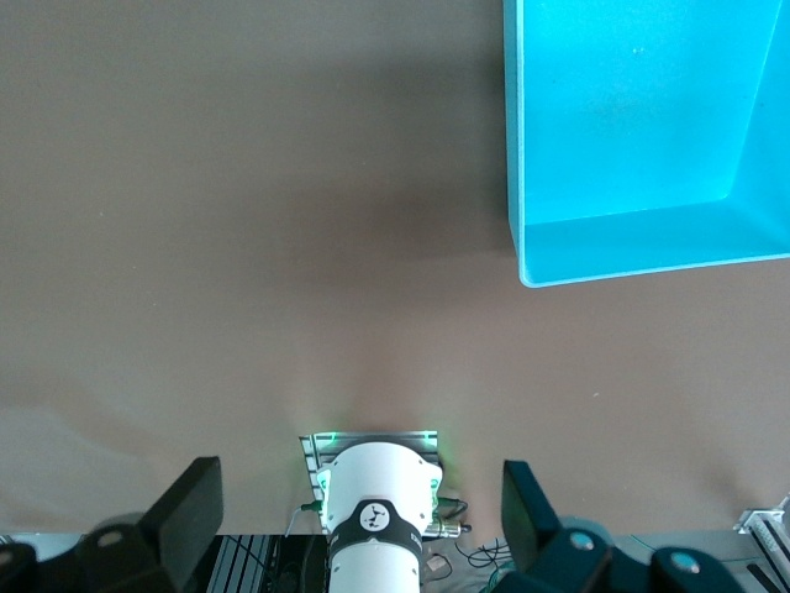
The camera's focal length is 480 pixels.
To center the blue box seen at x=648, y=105 on the tool axis, the gripper moves 23.8 centimetres right and 20.1 centimetres up.
The approach depth from the fingertips to the blue box is about 28.4 centimetres.
